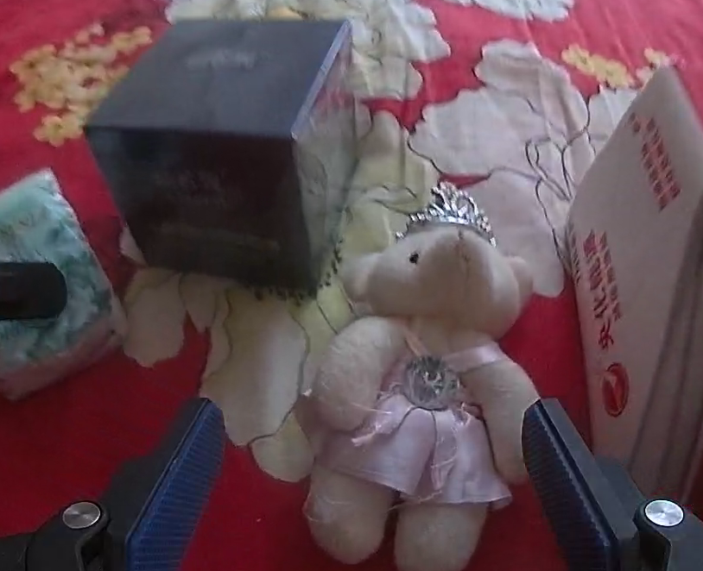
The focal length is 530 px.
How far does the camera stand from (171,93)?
15.4cm

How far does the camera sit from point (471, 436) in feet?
0.427

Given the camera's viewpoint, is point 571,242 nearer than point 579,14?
Yes

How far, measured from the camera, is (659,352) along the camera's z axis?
120mm

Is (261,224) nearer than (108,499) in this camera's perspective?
No

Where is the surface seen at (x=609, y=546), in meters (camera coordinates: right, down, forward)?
(0.038, 0.040, 0.067)

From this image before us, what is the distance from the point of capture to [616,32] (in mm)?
278

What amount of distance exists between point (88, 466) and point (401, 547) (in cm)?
10.1

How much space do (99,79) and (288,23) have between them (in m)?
0.130

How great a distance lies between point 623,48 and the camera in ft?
0.879

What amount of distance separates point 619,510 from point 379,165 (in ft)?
0.558

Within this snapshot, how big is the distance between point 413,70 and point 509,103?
0.050 metres

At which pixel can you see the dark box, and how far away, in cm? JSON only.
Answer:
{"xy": [224, 152], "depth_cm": 14.6}

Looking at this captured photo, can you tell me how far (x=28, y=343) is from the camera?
14.8cm

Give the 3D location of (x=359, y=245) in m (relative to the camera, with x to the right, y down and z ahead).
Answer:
(0.003, -0.015, 0.196)

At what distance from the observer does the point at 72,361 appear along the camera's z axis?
0.162 meters

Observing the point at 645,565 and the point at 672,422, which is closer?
the point at 645,565

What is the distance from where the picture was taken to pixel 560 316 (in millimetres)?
173

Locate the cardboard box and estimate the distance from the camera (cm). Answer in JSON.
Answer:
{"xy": [690, 280], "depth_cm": 11.0}
